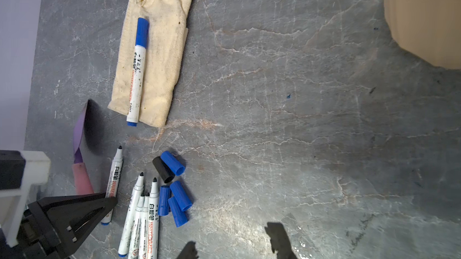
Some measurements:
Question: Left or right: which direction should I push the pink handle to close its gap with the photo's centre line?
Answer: Right.

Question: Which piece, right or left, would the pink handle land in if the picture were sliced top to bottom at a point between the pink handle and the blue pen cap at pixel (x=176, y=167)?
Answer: Left.

